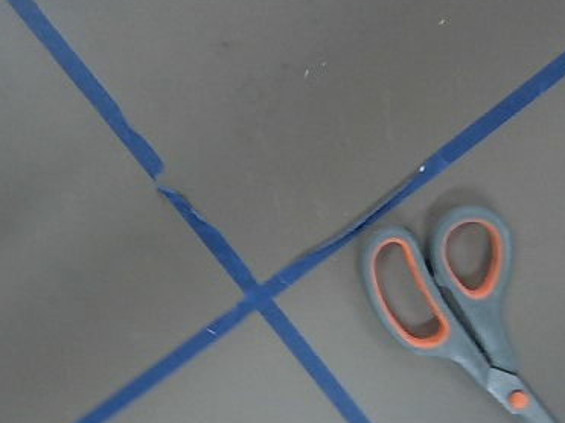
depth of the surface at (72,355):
37 cm
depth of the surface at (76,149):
36 cm
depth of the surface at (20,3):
34 cm
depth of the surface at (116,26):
35 cm
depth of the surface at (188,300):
37 cm
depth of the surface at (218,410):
38 cm
